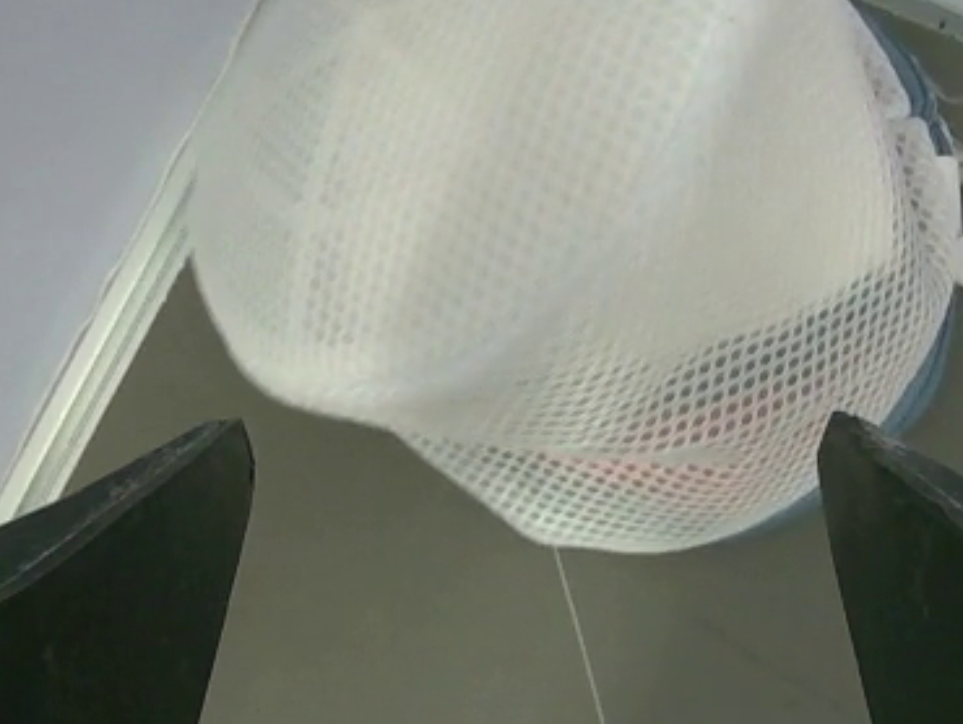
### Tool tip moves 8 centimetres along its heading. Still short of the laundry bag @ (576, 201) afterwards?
no

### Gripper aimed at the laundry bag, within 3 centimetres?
yes

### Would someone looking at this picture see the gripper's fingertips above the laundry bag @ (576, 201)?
no

